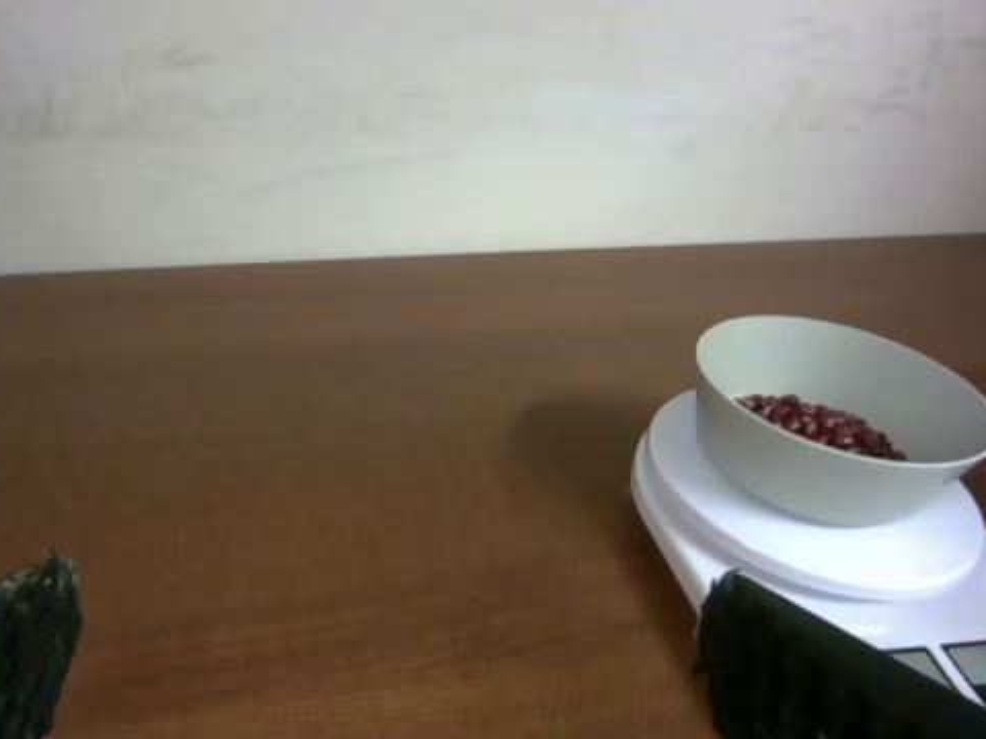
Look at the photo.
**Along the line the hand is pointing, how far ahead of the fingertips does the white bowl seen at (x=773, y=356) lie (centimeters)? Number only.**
24.9

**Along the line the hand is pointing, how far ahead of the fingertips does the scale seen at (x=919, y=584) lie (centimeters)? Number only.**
13.0

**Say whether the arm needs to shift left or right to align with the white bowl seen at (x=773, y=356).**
right

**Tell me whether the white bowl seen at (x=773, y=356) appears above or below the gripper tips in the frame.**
above

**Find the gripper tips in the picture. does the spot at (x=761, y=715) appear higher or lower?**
lower

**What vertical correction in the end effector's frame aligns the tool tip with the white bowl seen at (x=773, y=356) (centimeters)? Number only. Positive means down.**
7.5

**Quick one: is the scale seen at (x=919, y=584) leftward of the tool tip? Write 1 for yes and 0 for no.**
0

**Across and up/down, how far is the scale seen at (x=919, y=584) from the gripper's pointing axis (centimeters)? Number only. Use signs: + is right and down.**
[20.9, 12.2]

